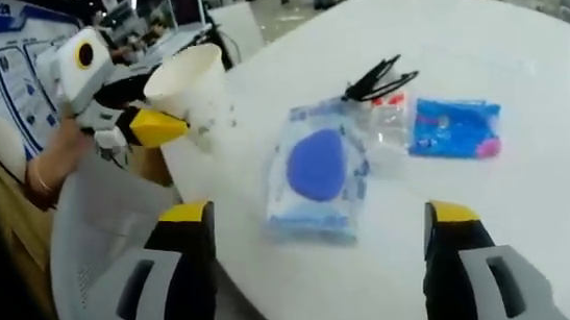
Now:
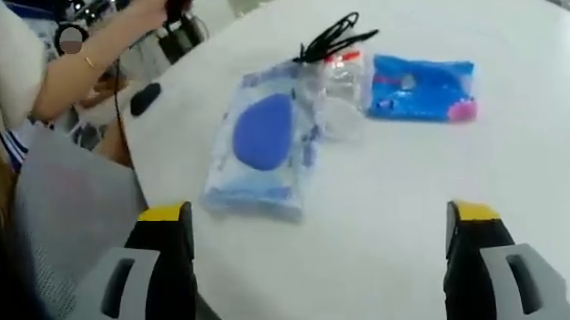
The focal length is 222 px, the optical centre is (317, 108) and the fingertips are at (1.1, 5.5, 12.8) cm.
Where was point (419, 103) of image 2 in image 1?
[453, 142]
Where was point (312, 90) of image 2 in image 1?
[360, 127]
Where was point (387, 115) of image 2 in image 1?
[426, 152]
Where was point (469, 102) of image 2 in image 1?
[495, 140]
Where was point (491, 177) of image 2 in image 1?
[510, 206]
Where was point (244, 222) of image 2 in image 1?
[303, 247]
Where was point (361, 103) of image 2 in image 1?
[405, 142]
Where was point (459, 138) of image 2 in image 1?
[486, 172]
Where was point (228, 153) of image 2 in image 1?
[284, 185]
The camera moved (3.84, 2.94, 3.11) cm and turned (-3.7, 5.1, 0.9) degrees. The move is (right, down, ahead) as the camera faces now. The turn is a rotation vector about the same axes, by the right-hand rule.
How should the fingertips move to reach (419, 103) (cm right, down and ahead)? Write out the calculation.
Match in image 1: (453, 142)
Lens distortion: too large to triangulate
Estimated depth ≈ 23.1 cm
Right of the camera ≈ 11.5 cm
Down from the camera ≈ -0.5 cm
Offset = (right, down, depth) - fingertips = (11.5, -0.5, 23.1) - (1.1, 5.5, 12.8) = (10.4, -6.0, 10.3) cm
Between the fingers? no
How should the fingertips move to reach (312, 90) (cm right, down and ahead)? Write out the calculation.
Match in image 1: (360, 127)
Lens distortion: small
With the camera's turn undone = (360, 127) rotated by (3.7, -5.1, -0.9) degrees = (340, 112)
Shift in x = 340 - 312 = 28 px
Pixels from centre = 340 - 317 = 23 px
Depth = (focal length · move right - pixels from centre · move ahead) / shift = (222 · 3.84 - 23 · 3.11) / 28 = (852.48 - 71.53) / 28 = 780.95 / 28 = 27.9 cm
Right of the camera = (x - centre x) · depth / focal length = (312 - 317) · 27.9 / 222 = -0.6 cm
Down from the camera = (y - centre y) · depth / focal length = (90 - 108) · 27.9 / 222 = -2.3 cm
Offset = (right, down, depth) - fingertips = (-0.6, -2.3, 27.9) - (1.1, 5.5, 12.8) = (-1.7, -7.8, 15.1) cm
Between the fingers? no
